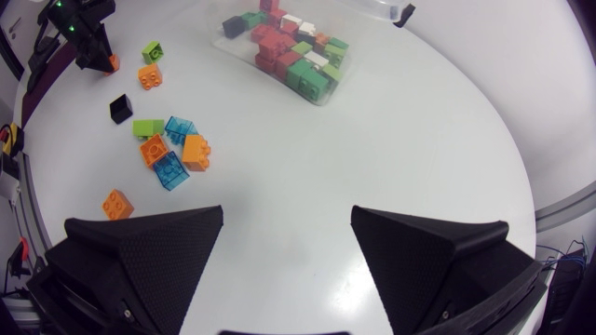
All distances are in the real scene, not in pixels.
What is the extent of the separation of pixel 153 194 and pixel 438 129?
17.31 inches

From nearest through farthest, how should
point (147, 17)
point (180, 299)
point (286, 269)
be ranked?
point (180, 299) < point (286, 269) < point (147, 17)

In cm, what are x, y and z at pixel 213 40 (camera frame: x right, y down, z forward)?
(-12.7, -19.5, 30.0)

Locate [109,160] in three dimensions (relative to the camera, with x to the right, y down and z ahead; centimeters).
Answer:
(-25.2, 0.5, 21.7)

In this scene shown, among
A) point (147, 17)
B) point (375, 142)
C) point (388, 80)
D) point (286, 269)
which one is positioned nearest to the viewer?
point (286, 269)

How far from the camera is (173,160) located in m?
0.212

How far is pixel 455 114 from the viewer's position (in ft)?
1.078

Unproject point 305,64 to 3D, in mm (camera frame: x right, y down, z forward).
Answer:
(19, -108, 232)

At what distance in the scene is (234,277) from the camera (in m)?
0.189

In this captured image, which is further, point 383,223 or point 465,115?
point 465,115

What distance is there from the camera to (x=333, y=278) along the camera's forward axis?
7.86 inches

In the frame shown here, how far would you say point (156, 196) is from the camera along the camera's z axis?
0.691 ft

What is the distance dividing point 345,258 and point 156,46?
42.7 cm

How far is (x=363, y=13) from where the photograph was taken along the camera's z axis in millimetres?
121

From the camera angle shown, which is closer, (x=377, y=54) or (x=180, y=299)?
(x=180, y=299)

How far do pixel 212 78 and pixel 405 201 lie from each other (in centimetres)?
32.0

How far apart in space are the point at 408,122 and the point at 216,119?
28.5 centimetres

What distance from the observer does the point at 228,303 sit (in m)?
0.177

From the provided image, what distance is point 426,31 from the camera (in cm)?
41.6

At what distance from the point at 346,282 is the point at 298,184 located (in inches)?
4.96

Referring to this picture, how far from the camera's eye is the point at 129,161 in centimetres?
22.1

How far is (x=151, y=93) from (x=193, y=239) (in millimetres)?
290
